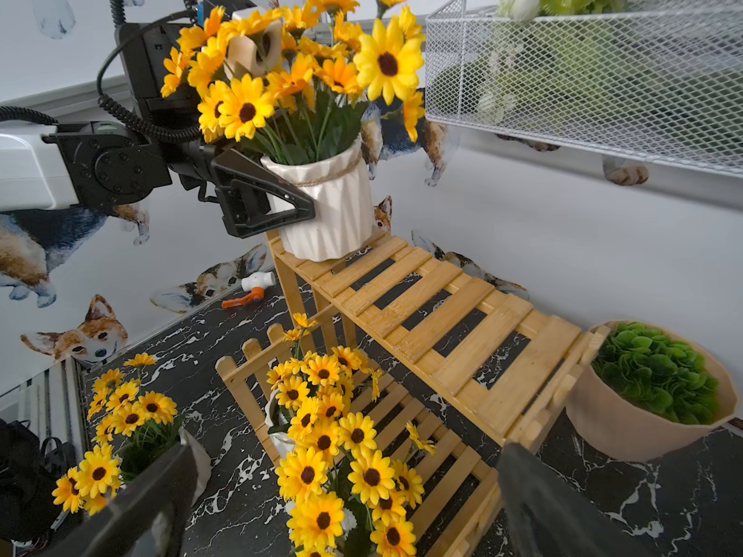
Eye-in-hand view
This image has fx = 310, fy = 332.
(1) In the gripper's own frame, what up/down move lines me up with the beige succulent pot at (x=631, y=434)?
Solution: Down 212 millimetres
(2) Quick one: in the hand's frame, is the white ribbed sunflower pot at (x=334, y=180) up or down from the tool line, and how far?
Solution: Up 46 millimetres
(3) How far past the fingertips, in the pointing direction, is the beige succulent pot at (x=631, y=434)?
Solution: 182 millimetres
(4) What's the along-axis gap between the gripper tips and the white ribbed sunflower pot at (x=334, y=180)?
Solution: 185 millimetres
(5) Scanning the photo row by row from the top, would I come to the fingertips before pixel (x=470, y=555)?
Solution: Yes
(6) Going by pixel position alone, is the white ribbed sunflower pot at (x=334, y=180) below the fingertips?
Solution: No
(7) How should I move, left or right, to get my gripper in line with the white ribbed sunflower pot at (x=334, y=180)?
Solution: Left
